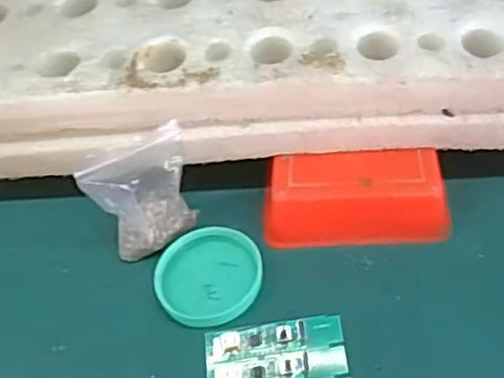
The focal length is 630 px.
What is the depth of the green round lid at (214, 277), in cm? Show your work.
Edges: (152, 277), (263, 277)
Physical size ≈ 7.3 cm
Apparent size = 263 - 152 = 111 px
Distance = focal length * physical size / apparent size = 630 * 7.3 / 111 = 41.4 cm
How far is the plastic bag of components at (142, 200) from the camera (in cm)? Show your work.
Edges: (75, 181), (181, 131)
Physical size ≈ 7.7 cm
Apparent size = sqrt((181 - 75)^2 + (181 - 131)^2) = 117 px
Distance = focal length * physical size / apparent size = 630 * 7.7 / 117 = 41.5 cm
